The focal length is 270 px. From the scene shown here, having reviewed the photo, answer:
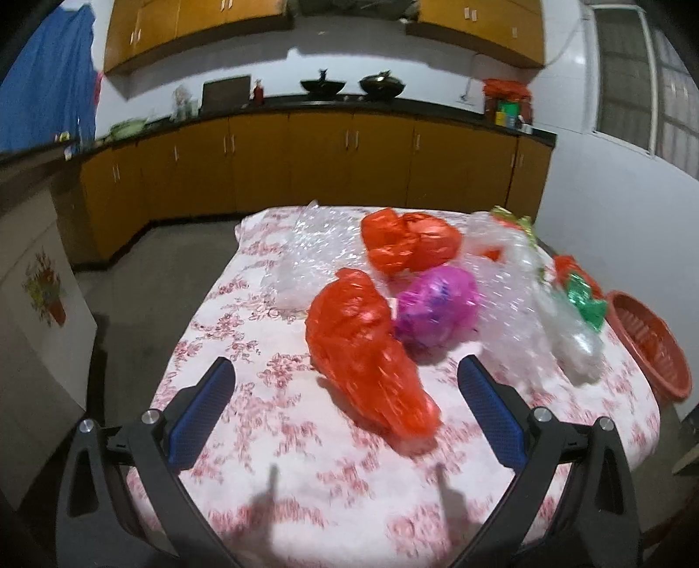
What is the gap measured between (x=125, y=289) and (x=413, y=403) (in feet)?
5.256

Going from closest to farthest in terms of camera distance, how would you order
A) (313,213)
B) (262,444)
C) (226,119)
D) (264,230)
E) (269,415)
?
(262,444) → (269,415) → (313,213) → (264,230) → (226,119)

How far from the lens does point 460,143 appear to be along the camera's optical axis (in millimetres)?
1470

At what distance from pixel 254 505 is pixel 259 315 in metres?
0.189

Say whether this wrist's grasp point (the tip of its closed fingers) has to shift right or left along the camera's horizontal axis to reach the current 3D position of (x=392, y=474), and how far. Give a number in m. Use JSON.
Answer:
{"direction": "right", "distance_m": 0.030}

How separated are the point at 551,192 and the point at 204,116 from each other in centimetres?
253.7

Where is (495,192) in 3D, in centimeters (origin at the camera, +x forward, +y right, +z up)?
(167.2, 108.2, 68.2)

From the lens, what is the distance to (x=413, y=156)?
152.8cm

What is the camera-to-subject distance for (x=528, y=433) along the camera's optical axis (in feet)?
0.188

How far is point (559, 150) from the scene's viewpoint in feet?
4.445

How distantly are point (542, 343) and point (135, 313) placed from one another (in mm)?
1426

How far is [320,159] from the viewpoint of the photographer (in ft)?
4.990

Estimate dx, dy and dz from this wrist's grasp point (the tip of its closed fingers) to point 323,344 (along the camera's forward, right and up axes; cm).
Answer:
(5.4, -1.7, -0.7)

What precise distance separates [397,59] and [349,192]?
124.6cm

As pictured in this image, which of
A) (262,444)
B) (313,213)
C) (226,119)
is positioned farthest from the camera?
(226,119)

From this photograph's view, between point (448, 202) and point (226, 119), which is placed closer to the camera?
point (226, 119)

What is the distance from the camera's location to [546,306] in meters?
0.214

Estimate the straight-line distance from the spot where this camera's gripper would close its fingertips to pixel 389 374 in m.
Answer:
0.047

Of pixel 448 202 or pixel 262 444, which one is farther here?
pixel 448 202

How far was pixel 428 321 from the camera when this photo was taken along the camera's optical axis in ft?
0.668

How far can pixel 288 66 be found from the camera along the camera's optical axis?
1520 millimetres

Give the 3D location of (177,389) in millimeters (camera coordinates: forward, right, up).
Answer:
(181, -145, -88)

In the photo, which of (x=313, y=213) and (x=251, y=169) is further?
(x=251, y=169)

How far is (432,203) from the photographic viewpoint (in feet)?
5.680

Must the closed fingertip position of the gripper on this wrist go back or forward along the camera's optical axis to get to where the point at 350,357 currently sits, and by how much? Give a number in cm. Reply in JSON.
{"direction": "forward", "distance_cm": 3.5}

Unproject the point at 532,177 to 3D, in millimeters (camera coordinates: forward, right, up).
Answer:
(1577, 1416, 827)

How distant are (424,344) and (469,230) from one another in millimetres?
150
